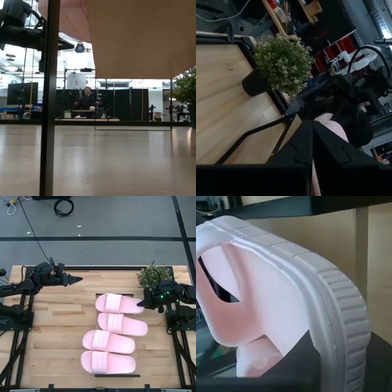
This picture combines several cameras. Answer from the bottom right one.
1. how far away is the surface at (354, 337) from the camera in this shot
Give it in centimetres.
It's 7.9 centimetres away.
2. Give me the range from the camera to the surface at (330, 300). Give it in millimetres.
I'd say 83 millimetres.
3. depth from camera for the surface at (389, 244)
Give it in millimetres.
259 millimetres or so.
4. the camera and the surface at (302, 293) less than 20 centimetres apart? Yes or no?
yes
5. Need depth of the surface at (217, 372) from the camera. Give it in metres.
Its depth is about 0.712 metres.
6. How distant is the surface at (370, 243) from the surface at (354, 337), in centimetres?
That's roughly 23.8 centimetres.
